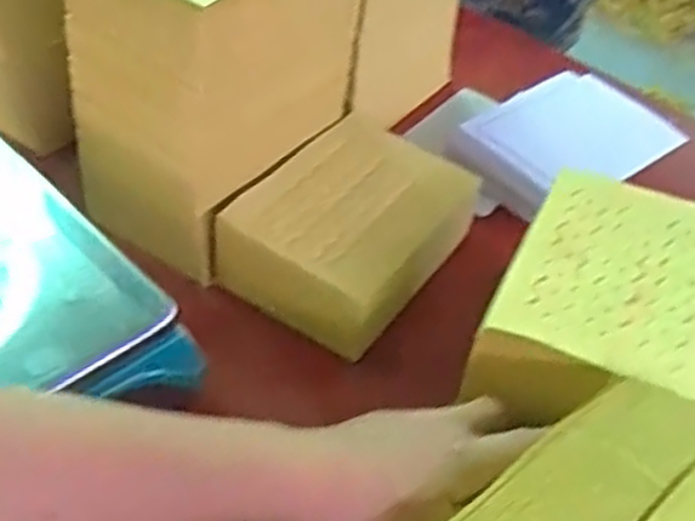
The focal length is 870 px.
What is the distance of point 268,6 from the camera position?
51.2 cm

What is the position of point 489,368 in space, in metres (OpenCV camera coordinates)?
(0.079, 0.060, 0.491)

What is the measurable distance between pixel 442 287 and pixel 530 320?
6.77 inches

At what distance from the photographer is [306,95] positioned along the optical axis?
24.05 inches

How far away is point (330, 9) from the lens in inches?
22.58

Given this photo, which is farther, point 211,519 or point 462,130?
point 462,130

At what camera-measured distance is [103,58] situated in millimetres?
536

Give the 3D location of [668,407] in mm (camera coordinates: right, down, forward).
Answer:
(159, 73, 435)

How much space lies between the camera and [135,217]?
0.641 metres

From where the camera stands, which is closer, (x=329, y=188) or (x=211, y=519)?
(x=211, y=519)

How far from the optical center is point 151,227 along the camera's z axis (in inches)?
25.01

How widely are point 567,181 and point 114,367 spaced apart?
0.308 metres

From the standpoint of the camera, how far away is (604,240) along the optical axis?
0.532 metres

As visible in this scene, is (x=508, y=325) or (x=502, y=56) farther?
(x=502, y=56)

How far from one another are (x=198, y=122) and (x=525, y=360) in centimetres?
24.4

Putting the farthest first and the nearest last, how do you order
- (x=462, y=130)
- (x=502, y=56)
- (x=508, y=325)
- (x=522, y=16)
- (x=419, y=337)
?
(x=522, y=16), (x=502, y=56), (x=462, y=130), (x=419, y=337), (x=508, y=325)

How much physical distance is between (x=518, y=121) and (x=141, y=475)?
0.488m

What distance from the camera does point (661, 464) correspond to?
0.410 m

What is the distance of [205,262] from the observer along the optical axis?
0.614 metres

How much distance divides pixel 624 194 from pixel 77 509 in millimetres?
382

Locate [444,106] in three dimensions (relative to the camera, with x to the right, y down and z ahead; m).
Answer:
(0.091, -0.145, 0.813)

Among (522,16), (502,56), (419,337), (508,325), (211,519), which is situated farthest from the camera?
(522,16)

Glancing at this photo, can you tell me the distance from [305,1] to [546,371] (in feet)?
0.872
